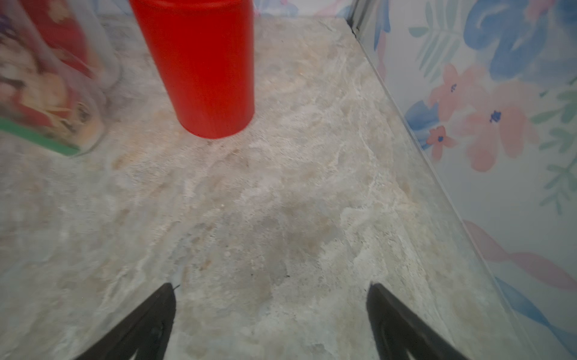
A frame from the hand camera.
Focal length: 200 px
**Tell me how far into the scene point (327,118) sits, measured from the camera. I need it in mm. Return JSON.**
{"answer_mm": 302}

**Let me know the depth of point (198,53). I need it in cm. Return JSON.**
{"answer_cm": 16.7}

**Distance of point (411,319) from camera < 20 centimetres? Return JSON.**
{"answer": true}

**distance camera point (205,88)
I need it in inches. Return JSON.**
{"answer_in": 7.8}

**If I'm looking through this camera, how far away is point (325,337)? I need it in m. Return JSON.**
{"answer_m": 0.184}

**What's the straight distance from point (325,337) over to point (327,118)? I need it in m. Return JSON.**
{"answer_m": 0.251}

